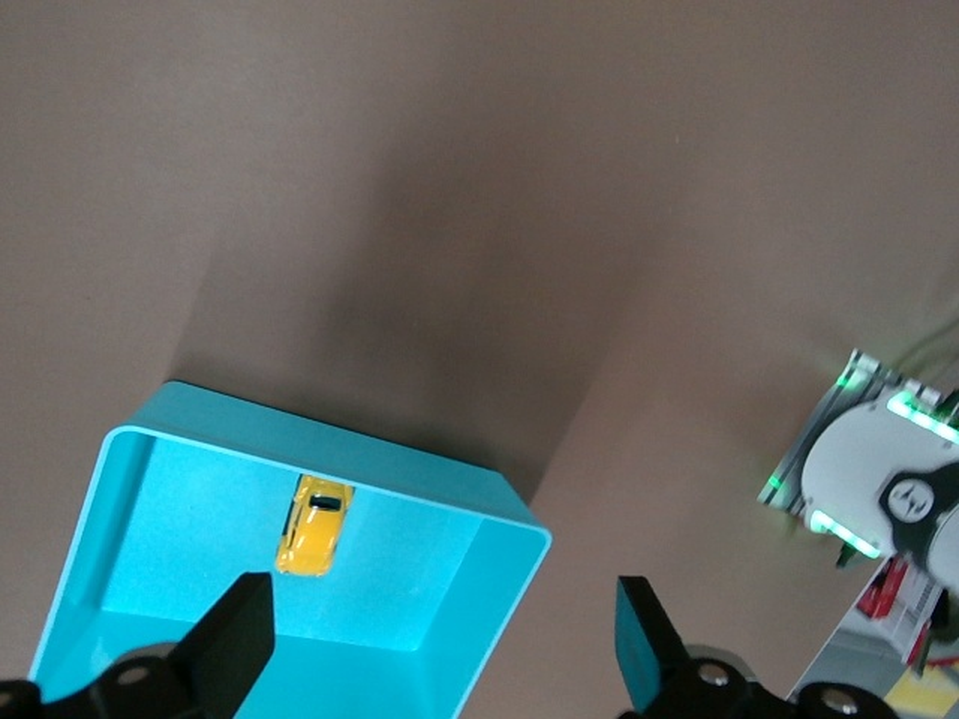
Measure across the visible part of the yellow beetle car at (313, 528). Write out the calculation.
Physical span ≈ 4.5 cm
Edge pixels: (287, 520), (339, 536)
Span in the image = √((339 − 287)² + (536 − 520)²) = 54 px
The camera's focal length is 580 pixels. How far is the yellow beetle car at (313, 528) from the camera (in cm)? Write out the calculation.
Distance from the camera = focal length × physical span ÷ span in the image = 580 × 4.5 ÷ 54 = 48.3 cm
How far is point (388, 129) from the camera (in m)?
0.421
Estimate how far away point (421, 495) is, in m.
0.423
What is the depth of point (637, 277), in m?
0.517
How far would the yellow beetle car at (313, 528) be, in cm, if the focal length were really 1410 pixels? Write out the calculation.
Distance from the camera = focal length × physical span ÷ span in the image = 1410 × 4.5 ÷ 54 = 117.5 cm
